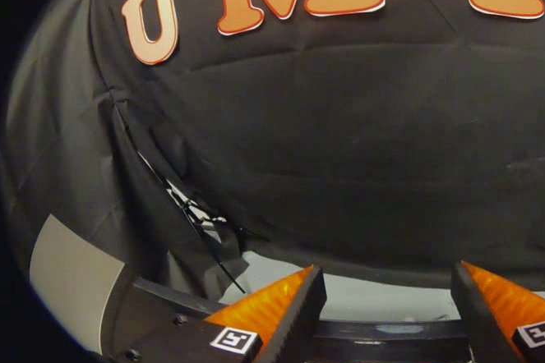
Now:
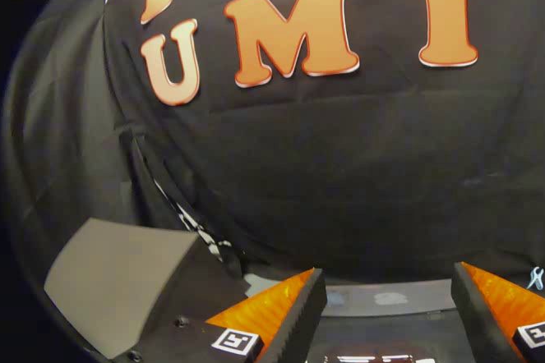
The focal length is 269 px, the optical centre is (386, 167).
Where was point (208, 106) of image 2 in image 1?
[189, 62]
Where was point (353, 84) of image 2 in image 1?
[375, 29]
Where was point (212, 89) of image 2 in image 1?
[192, 41]
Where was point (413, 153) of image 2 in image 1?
[450, 126]
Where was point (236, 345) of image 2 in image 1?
on the gripper
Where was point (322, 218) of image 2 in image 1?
[329, 199]
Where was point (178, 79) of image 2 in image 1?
[156, 34]
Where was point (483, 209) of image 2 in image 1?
[524, 198]
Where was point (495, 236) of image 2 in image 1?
[530, 228]
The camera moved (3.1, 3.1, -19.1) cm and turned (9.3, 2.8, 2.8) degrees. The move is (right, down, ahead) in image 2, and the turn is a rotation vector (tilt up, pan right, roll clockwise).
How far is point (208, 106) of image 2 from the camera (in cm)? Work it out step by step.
Match in image 1: (189, 62)
Lens distortion: too large to triangulate
Estimated depth ≈ 72.6 cm
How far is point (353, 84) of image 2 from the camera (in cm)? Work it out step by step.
Match in image 1: (375, 29)
Lens distortion: too large to triangulate
Estimated depth ≈ 67.9 cm
